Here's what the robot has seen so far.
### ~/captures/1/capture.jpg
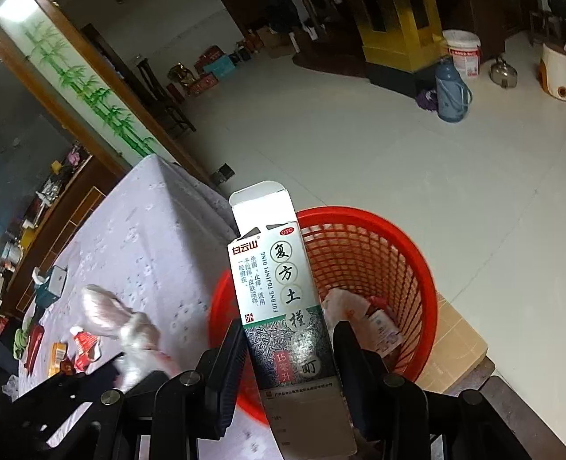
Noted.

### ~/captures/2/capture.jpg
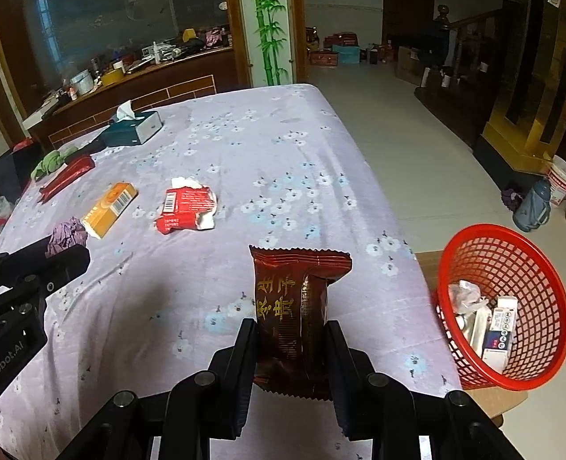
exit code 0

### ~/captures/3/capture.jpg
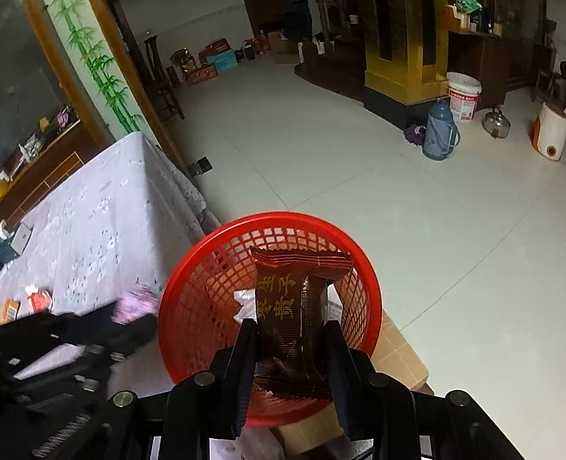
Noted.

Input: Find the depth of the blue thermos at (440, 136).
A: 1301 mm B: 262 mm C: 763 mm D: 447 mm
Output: A
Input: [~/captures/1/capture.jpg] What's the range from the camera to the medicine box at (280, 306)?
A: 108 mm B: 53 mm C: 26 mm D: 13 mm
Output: A
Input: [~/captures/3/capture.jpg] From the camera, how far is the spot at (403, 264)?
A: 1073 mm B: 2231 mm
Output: A
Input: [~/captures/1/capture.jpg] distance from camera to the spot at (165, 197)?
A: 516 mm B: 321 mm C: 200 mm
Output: A
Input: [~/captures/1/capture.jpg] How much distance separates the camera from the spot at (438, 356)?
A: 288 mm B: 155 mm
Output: A
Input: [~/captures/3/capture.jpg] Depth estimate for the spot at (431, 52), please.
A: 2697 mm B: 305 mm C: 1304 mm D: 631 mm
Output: C
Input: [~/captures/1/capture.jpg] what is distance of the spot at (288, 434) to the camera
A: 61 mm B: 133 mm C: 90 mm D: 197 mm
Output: C
